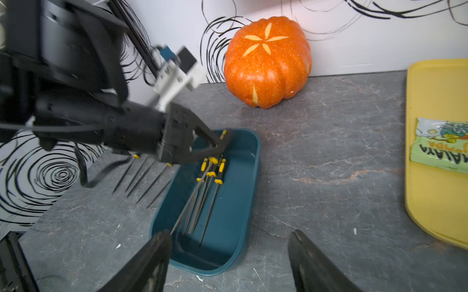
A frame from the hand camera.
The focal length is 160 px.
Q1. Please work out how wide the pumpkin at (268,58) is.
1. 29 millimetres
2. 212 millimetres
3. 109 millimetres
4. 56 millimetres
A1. 2

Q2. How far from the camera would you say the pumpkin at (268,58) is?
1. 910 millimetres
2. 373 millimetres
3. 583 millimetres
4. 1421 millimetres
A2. 2

